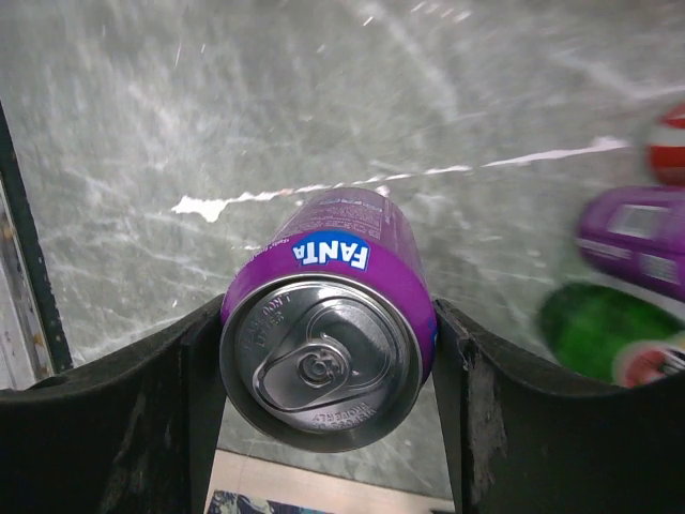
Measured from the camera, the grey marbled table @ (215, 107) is 0.291 meters away.
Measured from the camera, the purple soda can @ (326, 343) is 0.109 meters away.
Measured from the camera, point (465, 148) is 0.298 meters away.
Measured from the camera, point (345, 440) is 0.120 meters away.
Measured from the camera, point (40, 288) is 0.317 meters away.
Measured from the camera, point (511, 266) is 0.314 meters away.
